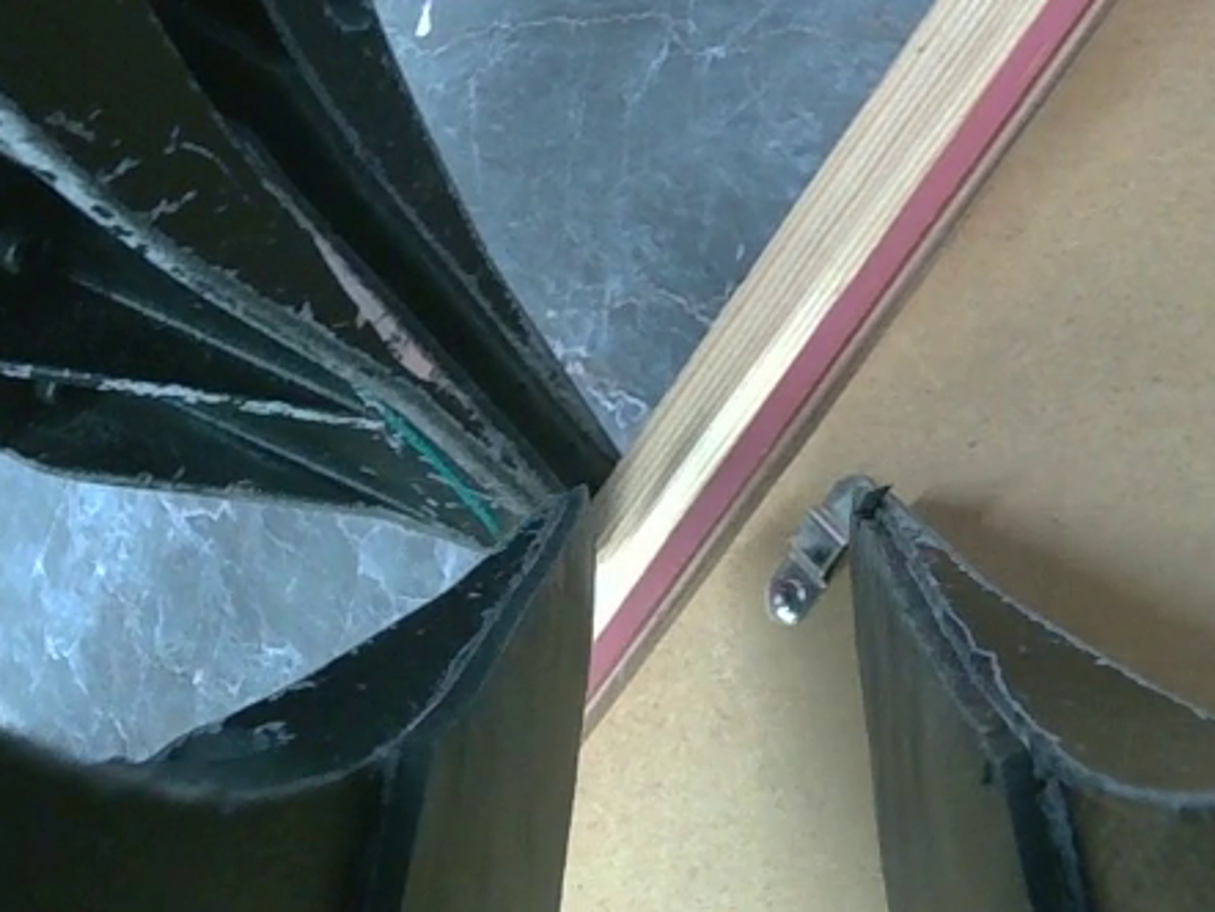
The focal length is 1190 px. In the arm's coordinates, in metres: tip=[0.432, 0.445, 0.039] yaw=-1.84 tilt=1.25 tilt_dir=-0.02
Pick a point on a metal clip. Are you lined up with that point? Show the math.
Metal clip: at (815, 545)
Where the gripper would land if it went straight down: (788, 531)
Gap right in the picture: about 0.003 m
Gap up in the picture: about -0.002 m
Picture right, in the arm's axes = (cos(yaw), sin(yaw)) = (cos(-1.84), sin(-1.84)) = (-0.266, -0.964)
Picture up, in the arm's axes = (-sin(yaw), cos(yaw)) = (0.964, -0.266)
Move = gap right * picture right + gap up * picture up = 0.003 * (-0.266, -0.964) + (-0.002) * (0.964, -0.266) = (-0.003, -0.002) m
New position = tip + move = (0.432, 0.445) + (-0.003, -0.002) = (0.429, 0.443) m
Distance to move = sqrt((-0.003)^2 + (-0.002)^2) = 0.004 m
Lined up (within 0.02 m)? 0.004 < 0.02, so yes
